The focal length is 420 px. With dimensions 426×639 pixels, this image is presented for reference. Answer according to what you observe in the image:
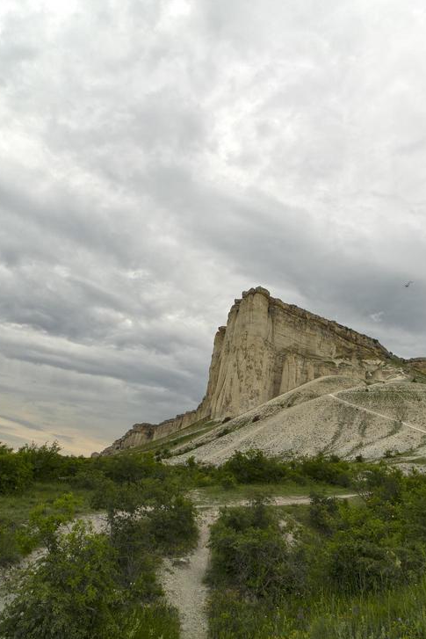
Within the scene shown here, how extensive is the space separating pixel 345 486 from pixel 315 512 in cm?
1396

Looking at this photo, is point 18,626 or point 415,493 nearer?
point 18,626

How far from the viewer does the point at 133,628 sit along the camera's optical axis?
8.37 metres

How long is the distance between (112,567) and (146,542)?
2.71 m

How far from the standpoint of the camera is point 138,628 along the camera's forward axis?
8.52m

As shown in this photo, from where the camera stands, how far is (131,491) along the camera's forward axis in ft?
46.5

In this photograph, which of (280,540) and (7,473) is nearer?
(280,540)

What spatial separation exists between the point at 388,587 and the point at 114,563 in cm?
607

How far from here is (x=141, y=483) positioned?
1628cm

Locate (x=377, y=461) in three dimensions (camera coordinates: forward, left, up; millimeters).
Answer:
(41833, -16463, -14354)

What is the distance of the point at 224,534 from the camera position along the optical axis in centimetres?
1265

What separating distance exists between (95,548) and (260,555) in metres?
4.65

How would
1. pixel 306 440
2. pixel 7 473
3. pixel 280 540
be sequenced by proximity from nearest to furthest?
pixel 280 540 < pixel 7 473 < pixel 306 440

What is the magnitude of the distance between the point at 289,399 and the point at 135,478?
5377 cm

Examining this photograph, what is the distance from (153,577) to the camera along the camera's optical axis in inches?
428

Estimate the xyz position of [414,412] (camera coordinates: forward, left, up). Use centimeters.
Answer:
(5821, -2824, -1338)

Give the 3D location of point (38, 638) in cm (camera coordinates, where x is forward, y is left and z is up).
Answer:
(712, 280, -518)

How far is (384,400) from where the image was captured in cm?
6324

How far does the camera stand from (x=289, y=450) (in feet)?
162

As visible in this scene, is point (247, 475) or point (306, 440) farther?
point (306, 440)

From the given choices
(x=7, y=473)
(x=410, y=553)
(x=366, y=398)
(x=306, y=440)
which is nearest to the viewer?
(x=410, y=553)

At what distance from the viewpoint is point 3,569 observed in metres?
11.0

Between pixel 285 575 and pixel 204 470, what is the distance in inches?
1038
